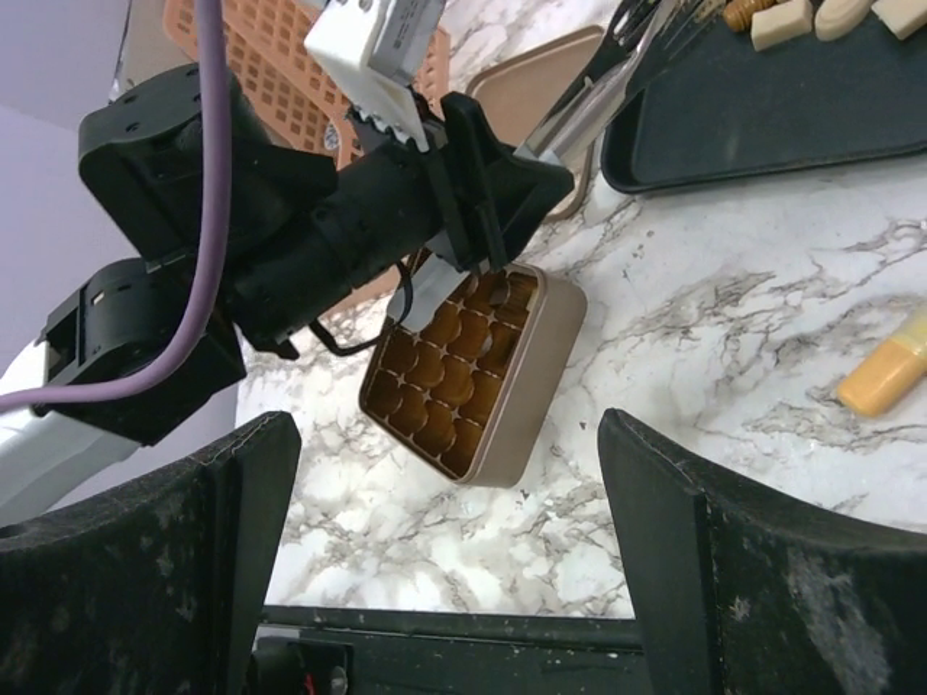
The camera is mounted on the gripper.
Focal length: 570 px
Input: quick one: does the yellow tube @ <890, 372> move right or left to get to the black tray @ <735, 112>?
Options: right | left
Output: left
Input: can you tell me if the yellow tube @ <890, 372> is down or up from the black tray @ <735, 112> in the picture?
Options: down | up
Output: down
